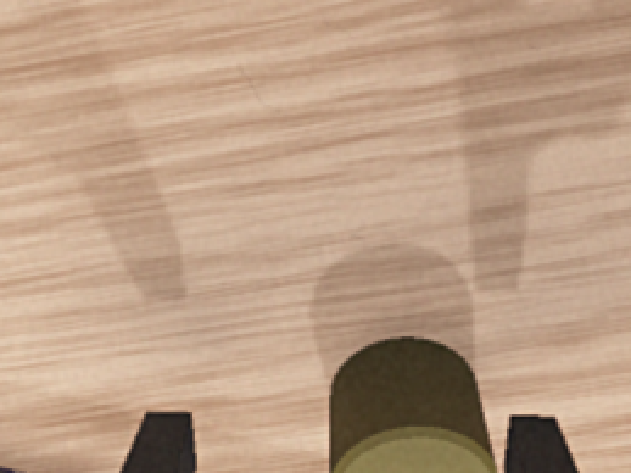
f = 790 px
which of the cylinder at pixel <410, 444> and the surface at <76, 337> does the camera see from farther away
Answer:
Farther: the surface at <76, 337>
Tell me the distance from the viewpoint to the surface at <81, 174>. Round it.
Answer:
14 centimeters, roughly.
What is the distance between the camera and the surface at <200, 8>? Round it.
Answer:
I'd estimate 12 centimeters.
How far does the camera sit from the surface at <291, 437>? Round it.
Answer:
Its depth is about 17 centimeters.
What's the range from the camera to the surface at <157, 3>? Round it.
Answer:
The camera is 12 centimeters from the surface at <157, 3>.
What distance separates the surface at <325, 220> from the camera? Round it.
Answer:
Around 14 centimeters.
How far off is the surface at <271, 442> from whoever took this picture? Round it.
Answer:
Depth: 17 centimeters.
